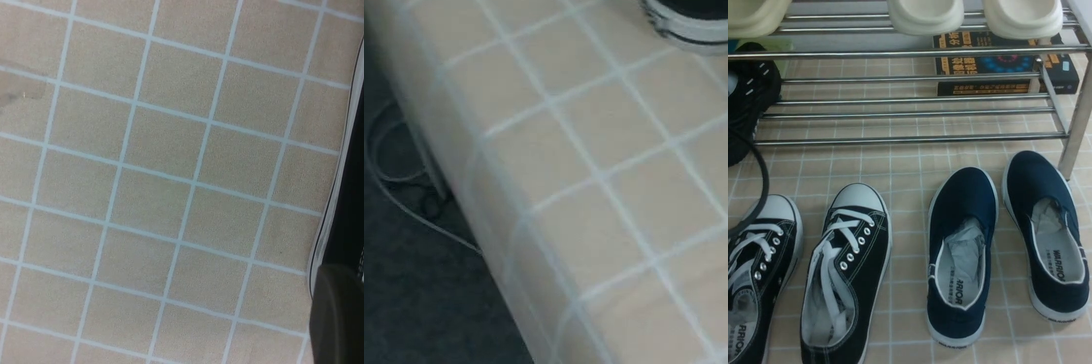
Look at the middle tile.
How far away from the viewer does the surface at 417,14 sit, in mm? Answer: 474
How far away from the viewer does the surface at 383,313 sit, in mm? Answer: 1236
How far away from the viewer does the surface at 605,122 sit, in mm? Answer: 426
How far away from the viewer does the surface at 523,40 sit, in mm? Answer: 459
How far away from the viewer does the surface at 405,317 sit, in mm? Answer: 1230
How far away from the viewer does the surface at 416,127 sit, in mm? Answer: 485
